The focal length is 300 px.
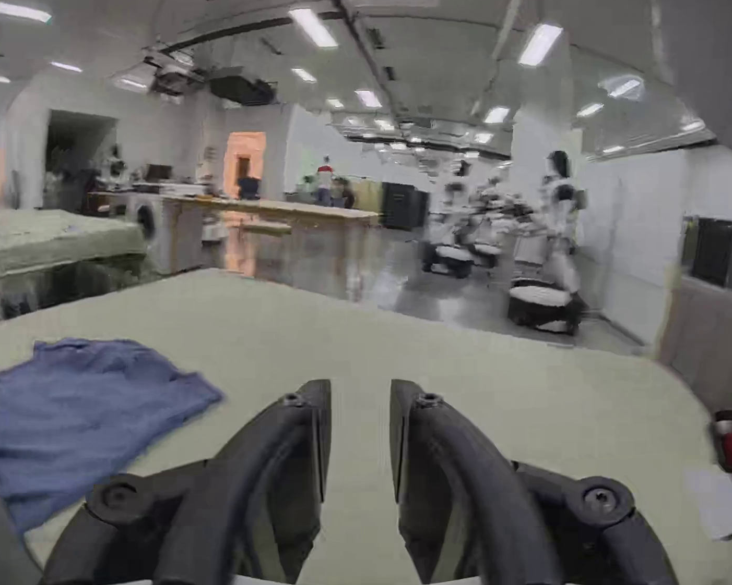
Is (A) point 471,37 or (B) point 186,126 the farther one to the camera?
(B) point 186,126

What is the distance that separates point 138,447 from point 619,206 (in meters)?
3.785

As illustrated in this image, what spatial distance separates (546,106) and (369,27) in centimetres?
436.5

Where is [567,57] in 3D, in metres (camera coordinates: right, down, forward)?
(4.228, -4.655, 3.799)

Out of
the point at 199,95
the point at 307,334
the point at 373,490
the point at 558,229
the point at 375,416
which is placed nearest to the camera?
the point at 373,490

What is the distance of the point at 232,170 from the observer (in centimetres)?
713.8

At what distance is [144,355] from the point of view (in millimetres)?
566

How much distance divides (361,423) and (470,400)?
0.259 meters

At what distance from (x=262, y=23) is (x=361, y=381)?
5.485 meters

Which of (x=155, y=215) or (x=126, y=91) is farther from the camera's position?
(x=126, y=91)

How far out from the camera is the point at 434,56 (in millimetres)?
5681

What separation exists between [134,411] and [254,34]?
8.851m

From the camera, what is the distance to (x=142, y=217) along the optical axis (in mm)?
2263

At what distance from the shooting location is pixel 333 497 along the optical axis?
0.358m

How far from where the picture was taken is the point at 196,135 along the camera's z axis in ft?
20.635

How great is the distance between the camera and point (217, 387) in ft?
1.774

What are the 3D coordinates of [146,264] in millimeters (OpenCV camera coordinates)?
(-1609, -163, 1783)

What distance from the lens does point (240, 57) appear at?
5.816 metres

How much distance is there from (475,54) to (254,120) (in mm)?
5933

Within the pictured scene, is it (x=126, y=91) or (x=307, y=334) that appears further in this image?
(x=126, y=91)

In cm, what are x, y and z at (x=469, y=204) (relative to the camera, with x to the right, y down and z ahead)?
(131.5, -109.8, 349.3)

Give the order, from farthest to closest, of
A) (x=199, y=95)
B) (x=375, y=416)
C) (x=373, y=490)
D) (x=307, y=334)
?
(x=199, y=95)
(x=307, y=334)
(x=375, y=416)
(x=373, y=490)

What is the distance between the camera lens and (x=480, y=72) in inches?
230.00
